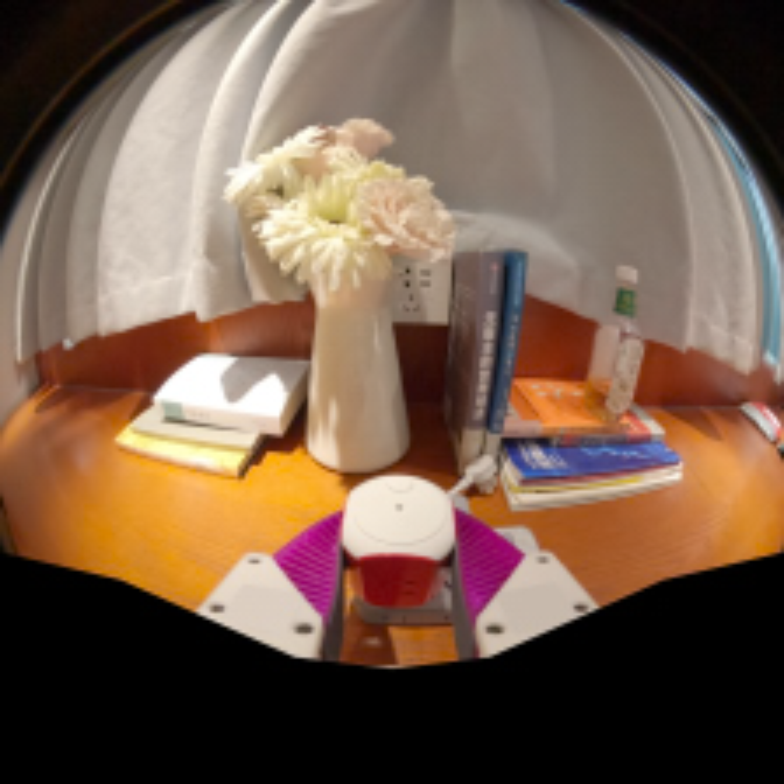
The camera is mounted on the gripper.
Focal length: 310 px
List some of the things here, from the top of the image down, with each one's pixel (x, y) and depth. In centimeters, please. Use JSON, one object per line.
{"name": "flower bouquet", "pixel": [323, 208], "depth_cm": 20.4}
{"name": "blue upright book", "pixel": [516, 264], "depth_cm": 24.0}
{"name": "white wall socket", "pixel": [421, 288], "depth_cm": 39.4}
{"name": "gray upright book", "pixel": [477, 288], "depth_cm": 26.4}
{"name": "clear glass bottle", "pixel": [617, 348], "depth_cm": 29.8}
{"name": "white book", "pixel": [246, 393], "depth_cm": 38.9}
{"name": "orange book", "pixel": [558, 411], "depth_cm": 37.8}
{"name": "white vase", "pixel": [358, 421], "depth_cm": 32.9}
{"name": "white book", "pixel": [152, 421], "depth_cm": 37.9}
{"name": "yellow book", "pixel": [201, 456], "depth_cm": 33.8}
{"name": "blue paperback book", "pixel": [533, 460], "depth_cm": 32.4}
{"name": "white book", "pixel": [624, 488], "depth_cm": 28.1}

